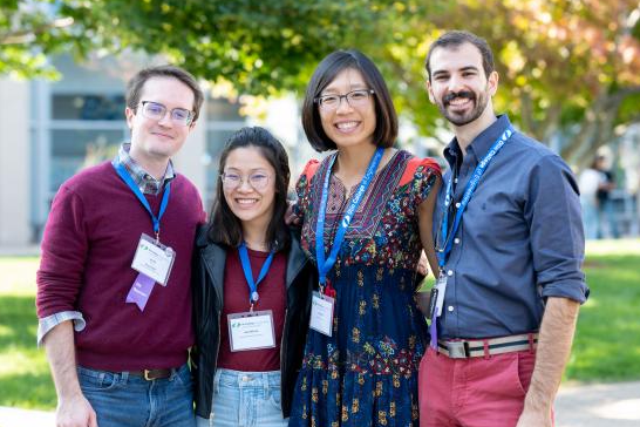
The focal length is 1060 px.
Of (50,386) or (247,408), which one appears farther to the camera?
(50,386)

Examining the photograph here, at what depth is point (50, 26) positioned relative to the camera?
11991mm

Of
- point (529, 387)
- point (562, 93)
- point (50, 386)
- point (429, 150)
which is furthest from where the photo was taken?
point (429, 150)

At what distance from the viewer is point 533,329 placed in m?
3.47

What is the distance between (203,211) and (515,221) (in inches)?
48.6

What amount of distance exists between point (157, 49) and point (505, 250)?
250 inches

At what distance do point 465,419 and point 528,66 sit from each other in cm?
1271

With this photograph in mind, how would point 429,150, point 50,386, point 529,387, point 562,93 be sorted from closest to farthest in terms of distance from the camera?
point 529,387 < point 50,386 < point 562,93 < point 429,150

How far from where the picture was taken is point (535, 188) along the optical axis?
338 cm

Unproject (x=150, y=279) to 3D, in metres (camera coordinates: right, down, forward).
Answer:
(-0.58, 0.23, 3.62)

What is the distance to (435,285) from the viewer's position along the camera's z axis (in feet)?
11.9

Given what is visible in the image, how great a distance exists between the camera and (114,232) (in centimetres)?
357

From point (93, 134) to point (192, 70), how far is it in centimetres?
1703

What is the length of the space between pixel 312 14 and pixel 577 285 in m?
6.53

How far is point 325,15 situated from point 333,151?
558 cm

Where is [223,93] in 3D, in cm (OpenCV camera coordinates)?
(-139, -173, 1521)

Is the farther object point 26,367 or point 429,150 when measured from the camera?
point 429,150

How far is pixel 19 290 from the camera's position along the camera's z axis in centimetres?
1471

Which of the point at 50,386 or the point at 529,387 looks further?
the point at 50,386

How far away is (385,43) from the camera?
1061 centimetres

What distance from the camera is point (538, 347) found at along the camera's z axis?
3.35 meters

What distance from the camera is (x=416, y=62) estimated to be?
1572 cm

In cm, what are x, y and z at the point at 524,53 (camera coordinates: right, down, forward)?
(296, -231, 1527)
